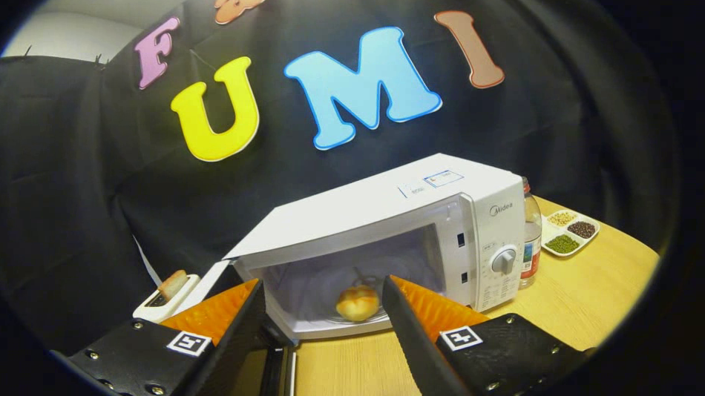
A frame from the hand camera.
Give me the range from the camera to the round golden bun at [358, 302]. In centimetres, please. ~33.3 cm
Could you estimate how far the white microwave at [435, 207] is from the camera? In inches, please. ~9.9 in
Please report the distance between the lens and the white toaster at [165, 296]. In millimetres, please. ~326 mm
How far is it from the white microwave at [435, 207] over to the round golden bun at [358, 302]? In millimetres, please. ~202 mm
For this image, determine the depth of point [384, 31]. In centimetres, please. ~49.9 cm
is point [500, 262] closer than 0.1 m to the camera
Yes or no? no
